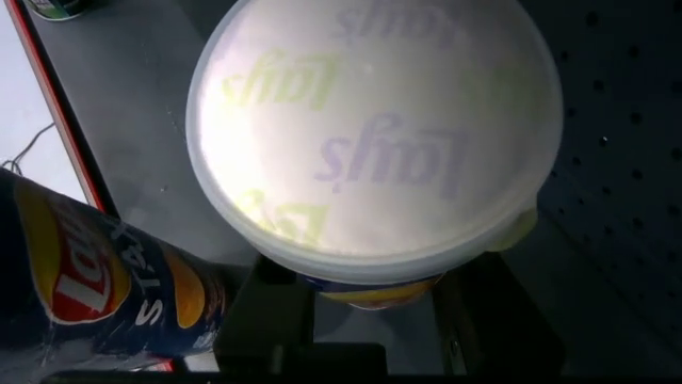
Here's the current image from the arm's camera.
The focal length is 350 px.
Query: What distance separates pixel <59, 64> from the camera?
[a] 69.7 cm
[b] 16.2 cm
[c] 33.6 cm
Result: c
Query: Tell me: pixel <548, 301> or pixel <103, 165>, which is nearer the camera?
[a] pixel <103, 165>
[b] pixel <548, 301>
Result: b
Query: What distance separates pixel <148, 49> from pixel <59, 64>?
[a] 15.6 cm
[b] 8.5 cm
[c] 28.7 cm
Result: b
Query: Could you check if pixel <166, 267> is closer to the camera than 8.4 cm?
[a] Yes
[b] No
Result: b
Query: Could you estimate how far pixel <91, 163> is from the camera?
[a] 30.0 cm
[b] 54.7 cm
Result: a
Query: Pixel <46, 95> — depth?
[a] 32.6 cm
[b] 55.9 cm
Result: a
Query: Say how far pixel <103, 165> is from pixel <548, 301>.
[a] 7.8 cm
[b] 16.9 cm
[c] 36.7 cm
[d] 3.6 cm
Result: c
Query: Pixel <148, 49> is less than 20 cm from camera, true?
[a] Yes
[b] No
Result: b
